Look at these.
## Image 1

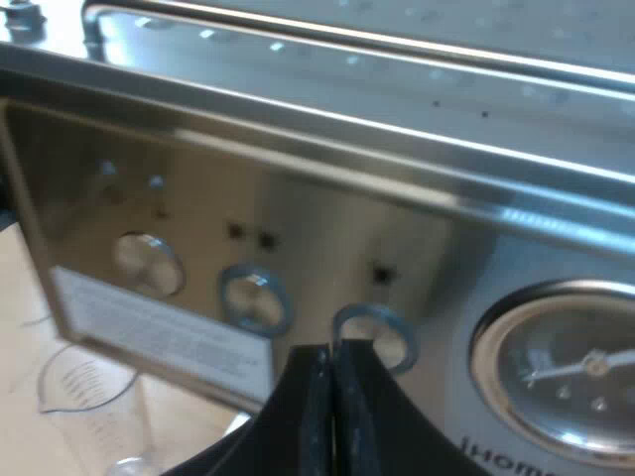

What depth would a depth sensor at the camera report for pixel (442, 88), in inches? 4.7
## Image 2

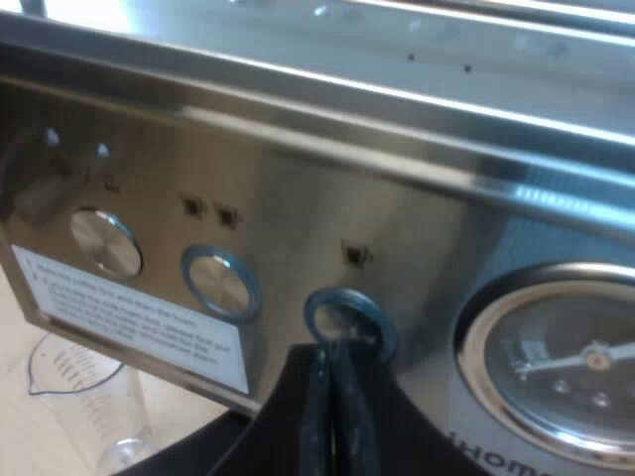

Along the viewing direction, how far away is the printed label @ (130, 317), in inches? 6.1
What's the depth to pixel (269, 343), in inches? 5.4
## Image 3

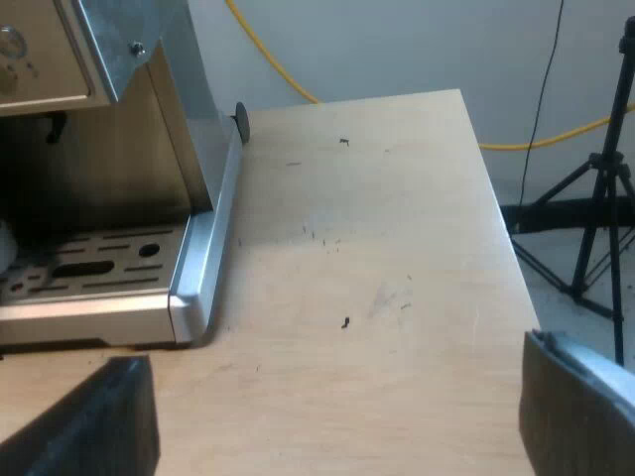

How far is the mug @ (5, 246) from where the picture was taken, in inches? 21.8
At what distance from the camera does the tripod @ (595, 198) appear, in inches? 51.4
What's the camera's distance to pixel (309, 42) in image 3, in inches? 48.9
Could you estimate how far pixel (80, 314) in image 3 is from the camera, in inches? 19.9
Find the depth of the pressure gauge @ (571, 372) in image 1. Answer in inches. 4.7
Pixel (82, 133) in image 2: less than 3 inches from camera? nope
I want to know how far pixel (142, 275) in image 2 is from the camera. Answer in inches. 5.6
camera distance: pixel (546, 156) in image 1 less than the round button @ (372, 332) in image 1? yep
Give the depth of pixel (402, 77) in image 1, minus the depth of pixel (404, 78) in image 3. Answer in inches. -46.4
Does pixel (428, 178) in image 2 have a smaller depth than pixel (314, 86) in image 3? yep
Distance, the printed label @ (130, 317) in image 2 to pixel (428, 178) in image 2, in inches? 3.7
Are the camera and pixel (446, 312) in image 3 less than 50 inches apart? yep
